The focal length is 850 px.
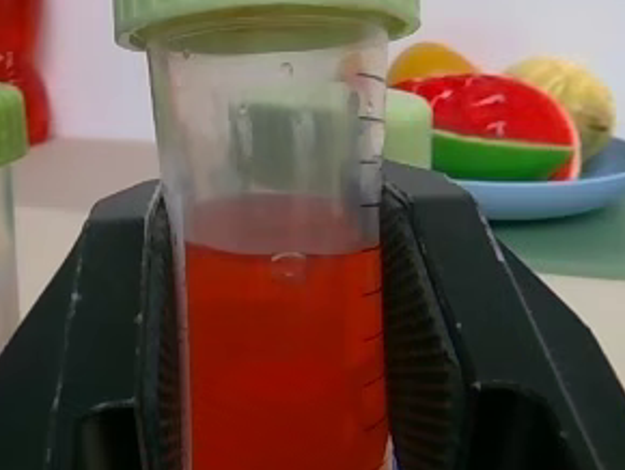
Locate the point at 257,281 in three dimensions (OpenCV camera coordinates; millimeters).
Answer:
(-6, 5, 86)

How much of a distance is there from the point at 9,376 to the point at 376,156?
4.3cm

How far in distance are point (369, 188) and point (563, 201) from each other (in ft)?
1.280

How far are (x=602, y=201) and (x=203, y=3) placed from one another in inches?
17.04

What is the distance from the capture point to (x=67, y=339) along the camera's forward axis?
70 millimetres

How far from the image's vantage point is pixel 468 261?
0.081 metres

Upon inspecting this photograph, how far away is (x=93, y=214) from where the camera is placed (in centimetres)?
9.3

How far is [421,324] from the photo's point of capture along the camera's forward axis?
7.8cm

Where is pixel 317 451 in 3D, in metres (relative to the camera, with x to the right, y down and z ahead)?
(0.000, 0.022, 0.091)

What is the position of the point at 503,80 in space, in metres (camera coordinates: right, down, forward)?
(0.112, -0.092, 0.523)

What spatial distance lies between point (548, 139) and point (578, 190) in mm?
39

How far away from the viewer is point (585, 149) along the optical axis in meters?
0.523

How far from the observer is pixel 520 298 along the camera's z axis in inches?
3.01

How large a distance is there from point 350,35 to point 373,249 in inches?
0.88

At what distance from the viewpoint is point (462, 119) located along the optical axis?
51.4 centimetres

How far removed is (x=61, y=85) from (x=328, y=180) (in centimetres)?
63.5

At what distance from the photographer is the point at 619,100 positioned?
605 mm

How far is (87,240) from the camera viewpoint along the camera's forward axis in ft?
0.280
